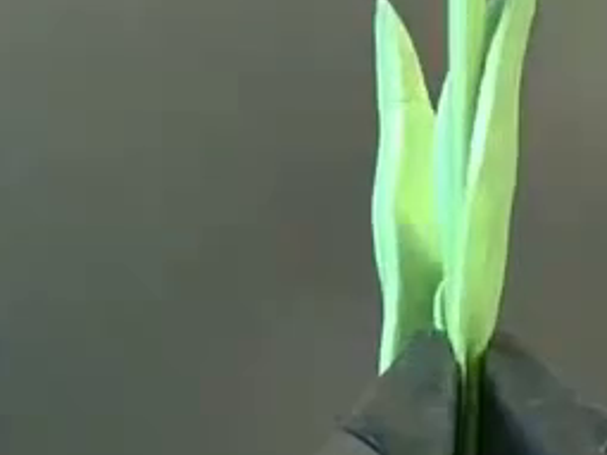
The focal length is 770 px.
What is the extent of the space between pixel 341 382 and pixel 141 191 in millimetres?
106

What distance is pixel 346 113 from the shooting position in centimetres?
33.4

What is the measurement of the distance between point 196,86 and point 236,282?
82 millimetres

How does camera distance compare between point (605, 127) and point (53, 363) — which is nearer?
point (53, 363)

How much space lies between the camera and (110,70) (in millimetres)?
312

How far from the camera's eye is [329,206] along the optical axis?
1.049 ft

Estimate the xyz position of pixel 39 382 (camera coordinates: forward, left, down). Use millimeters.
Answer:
(274, 89, 53)

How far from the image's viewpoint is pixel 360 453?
69mm

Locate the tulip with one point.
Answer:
[458, 163]

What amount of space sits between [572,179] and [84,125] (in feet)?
0.708

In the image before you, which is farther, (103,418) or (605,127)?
(605,127)

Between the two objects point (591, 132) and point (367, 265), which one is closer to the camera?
point (367, 265)

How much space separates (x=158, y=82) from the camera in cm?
31.6

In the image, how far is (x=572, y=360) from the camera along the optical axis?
12.90 inches

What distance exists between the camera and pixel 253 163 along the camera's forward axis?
316 mm

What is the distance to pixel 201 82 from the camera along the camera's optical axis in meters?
0.320

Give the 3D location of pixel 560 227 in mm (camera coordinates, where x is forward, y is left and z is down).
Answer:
(345, -119, 0)

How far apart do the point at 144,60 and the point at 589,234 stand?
210 millimetres
